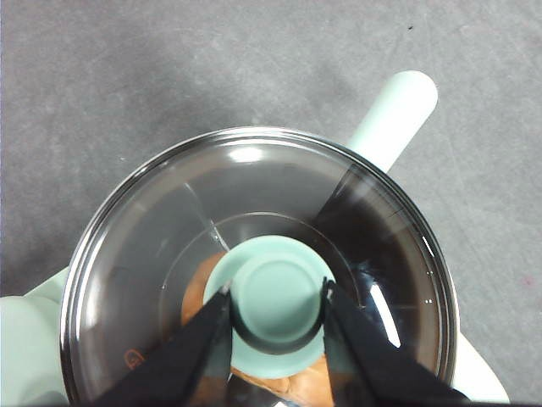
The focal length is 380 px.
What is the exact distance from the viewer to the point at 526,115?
1.199 feet

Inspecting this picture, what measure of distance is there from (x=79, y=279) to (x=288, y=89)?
257 mm

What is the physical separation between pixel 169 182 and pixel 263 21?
266 mm

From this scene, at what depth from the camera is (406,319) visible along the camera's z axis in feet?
0.569

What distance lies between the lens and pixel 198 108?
340 mm

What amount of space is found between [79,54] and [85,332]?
28.8 cm

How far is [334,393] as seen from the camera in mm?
94

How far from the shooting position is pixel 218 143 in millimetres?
168

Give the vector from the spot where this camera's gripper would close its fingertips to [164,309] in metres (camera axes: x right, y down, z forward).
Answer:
(-0.050, 0.017, 0.046)

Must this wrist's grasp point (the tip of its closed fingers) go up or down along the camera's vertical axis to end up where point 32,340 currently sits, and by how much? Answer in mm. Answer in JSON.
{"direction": "down", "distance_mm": 41}

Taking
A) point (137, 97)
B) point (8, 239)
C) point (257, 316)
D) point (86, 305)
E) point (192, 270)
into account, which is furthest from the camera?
point (137, 97)

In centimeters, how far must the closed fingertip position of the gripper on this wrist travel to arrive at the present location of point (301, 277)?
1.6

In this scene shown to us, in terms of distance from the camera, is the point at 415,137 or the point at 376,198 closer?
the point at 376,198

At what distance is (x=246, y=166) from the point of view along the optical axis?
0.564ft

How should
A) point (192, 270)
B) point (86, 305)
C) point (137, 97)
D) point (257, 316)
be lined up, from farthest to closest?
point (137, 97) > point (192, 270) > point (86, 305) > point (257, 316)

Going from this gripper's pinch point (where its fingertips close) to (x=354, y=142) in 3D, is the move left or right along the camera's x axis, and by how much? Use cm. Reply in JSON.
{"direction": "right", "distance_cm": 4.3}

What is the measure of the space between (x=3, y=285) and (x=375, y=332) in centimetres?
30.1

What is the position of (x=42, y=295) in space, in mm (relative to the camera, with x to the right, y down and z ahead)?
(-134, 52, 220)

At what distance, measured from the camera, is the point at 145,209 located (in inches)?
6.44

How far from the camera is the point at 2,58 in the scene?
0.341m

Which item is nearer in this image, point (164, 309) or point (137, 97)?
point (164, 309)

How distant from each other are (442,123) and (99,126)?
304mm

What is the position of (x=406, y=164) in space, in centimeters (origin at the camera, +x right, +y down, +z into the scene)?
(11.4, -3.5, 34.2)

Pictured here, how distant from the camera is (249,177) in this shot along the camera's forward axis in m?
0.174

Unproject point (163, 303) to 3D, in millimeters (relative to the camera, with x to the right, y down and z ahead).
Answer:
(-50, 44, 169)

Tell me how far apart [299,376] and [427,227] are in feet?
0.271
